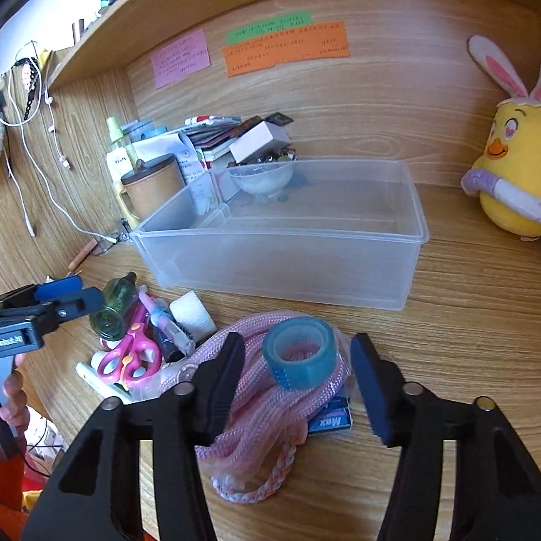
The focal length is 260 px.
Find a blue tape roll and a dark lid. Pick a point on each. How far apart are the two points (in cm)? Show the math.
Blue tape roll: at (311, 373), depth ≈ 11.8 cm
Dark lid: at (160, 162), depth ≈ 29.0 cm
Gap across the image ≈ 27.7 cm
Depth gap = 29.0 - 11.8 = 17.2 cm
Total distance = sqrt(gap across the image^2 + depth gap^2) = sqrt(27.7^2 + 17.2^2) = 32.6 cm
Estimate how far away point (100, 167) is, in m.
0.38
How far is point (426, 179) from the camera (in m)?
0.35
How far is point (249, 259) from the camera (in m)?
0.20
